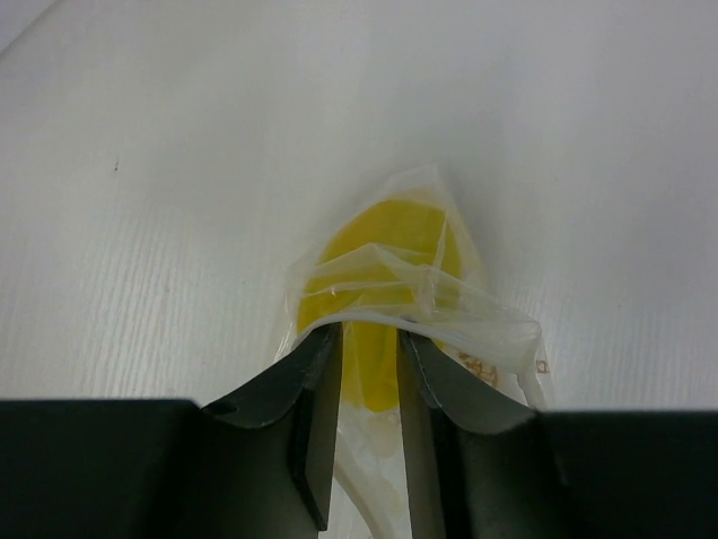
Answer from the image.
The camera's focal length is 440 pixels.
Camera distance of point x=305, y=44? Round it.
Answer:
22 centimeters.
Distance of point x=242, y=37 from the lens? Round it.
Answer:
22 centimeters.
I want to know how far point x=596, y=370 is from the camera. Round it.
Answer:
21 centimeters.
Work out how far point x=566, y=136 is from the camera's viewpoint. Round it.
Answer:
21 centimeters.
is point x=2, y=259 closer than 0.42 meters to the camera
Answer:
Yes.
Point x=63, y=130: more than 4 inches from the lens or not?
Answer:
Yes.
